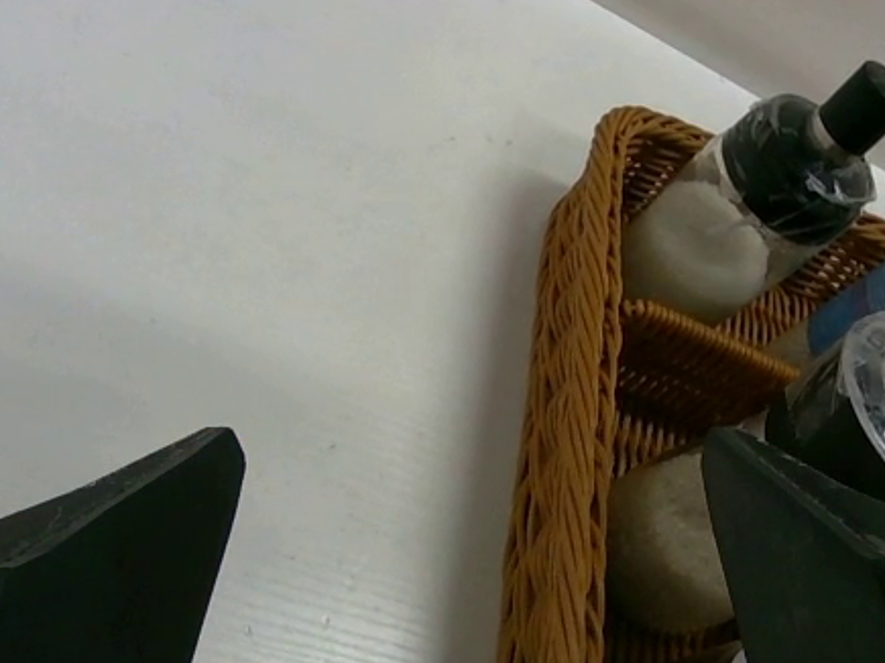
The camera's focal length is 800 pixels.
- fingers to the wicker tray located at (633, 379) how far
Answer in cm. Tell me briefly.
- 19.5 cm, roughly.
